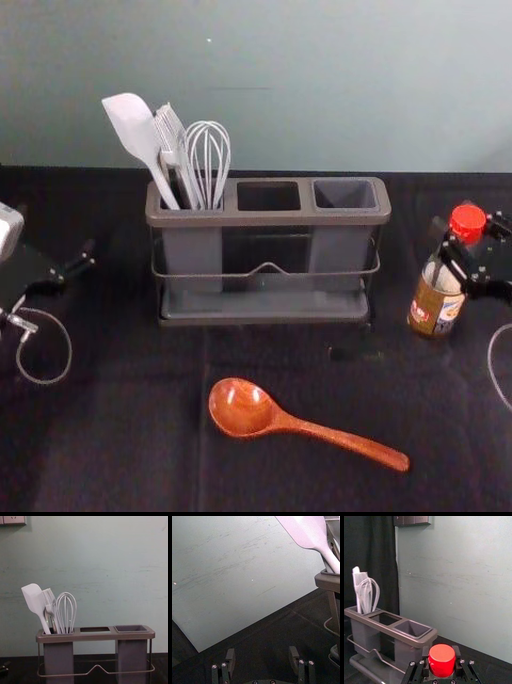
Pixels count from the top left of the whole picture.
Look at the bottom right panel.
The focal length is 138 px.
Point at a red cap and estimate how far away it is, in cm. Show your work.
Position in the image: (442, 658)
Edges: (428, 659), (455, 662)
Span in pixels = sqrt((455 - 428)**2 + (662 - 659)**2) = 27 px
True span ~ 2.6 cm
Depth = focal length * true span / span in pixels = 138 * 2.6 / 27 = 13.3 cm
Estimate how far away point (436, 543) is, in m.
0.789
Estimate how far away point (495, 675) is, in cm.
38.0
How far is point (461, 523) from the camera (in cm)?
69.4
